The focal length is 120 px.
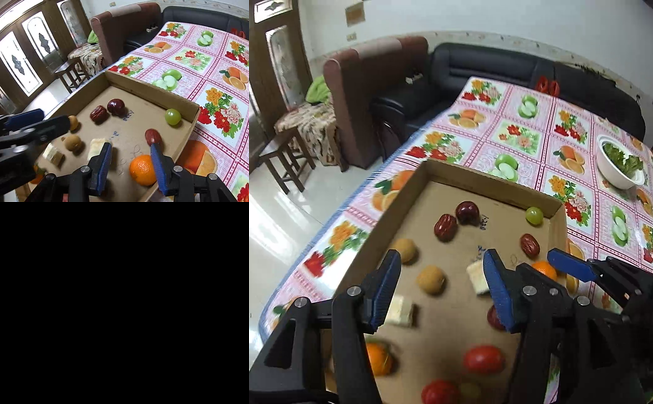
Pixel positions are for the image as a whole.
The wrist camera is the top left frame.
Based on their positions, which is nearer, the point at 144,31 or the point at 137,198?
the point at 137,198

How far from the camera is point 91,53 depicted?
173.7 cm

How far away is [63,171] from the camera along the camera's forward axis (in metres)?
0.153

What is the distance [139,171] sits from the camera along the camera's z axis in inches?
4.43

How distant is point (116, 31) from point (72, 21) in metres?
2.140

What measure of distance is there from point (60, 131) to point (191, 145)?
6.31 inches

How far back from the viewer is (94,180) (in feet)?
0.213

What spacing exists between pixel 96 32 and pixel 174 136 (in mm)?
1311

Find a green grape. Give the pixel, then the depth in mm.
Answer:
(172,116), 161 mm

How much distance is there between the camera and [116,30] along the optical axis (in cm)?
114.6

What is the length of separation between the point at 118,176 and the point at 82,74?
1.997 meters

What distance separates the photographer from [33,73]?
2218mm

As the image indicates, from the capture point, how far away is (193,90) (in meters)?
0.204

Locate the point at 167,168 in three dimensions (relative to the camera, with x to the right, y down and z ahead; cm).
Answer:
(3.1, 4.8, 7.4)

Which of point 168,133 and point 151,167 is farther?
point 168,133

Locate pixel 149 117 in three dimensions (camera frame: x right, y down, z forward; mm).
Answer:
(39, 26, 188)

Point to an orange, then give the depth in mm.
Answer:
(142,170), 111 mm

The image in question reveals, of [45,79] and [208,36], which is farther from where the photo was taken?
[45,79]

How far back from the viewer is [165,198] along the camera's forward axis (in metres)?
0.103
